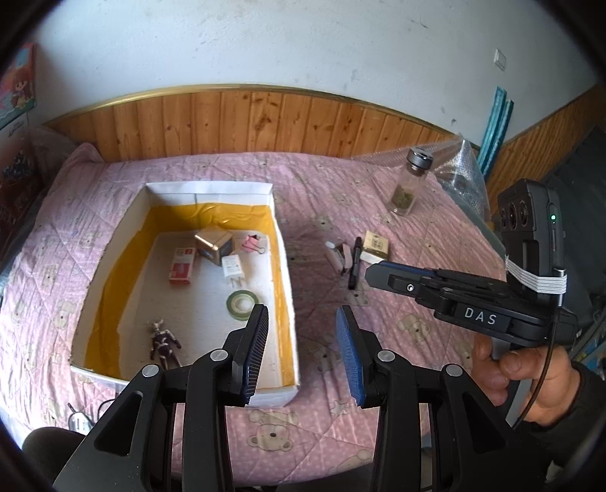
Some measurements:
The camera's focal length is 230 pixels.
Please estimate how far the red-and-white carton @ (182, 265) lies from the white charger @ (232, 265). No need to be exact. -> 9 cm
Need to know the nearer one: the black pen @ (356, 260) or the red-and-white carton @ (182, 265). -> the red-and-white carton
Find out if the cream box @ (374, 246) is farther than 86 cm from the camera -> nope
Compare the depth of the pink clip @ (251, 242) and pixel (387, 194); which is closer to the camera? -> the pink clip @ (251, 242)
